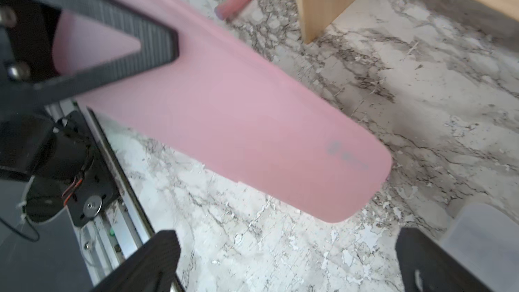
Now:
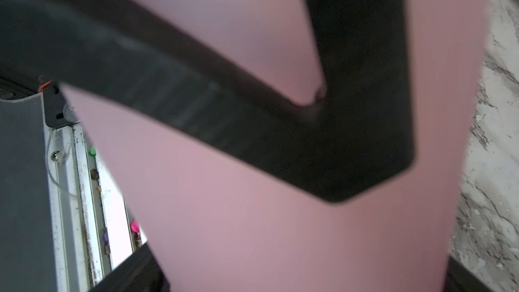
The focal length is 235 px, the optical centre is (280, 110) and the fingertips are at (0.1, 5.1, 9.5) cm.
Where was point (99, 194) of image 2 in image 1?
[124, 259]
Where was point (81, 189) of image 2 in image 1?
[110, 262]
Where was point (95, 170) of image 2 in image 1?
[117, 245]
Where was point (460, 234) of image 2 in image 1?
[393, 174]
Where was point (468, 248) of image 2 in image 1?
[401, 182]
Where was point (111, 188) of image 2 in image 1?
[129, 244]
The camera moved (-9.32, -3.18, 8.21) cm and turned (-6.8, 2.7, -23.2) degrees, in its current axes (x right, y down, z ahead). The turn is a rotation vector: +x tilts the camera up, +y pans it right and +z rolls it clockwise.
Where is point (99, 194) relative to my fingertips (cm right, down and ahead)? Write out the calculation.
Match in image 1: (124, 259)
Lens distortion: small, but non-square pixels can throw off triangulation
Depth ≈ 25.1 cm
Right of the camera ≈ -19.4 cm
Down from the camera ≈ 8.3 cm
Offset = (right, down, depth) - fingertips = (-19.4, 8.3, 25.1) - (0.1, 5.1, 9.5) = (-19.5, 3.2, 15.6) cm
Is that point where the fingertips would close? no
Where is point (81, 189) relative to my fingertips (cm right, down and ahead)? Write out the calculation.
Match in image 1: (110, 262)
Lens distortion: small, but non-square pixels can throw off triangulation
Depth ≈ 25.1 cm
Right of the camera ≈ -21.4 cm
Down from the camera ≈ 7.9 cm
Offset = (right, down, depth) - fingertips = (-21.4, 7.9, 25.1) - (0.1, 5.1, 9.5) = (-21.5, 2.8, 15.6) cm
Is that point where the fingertips would close? no
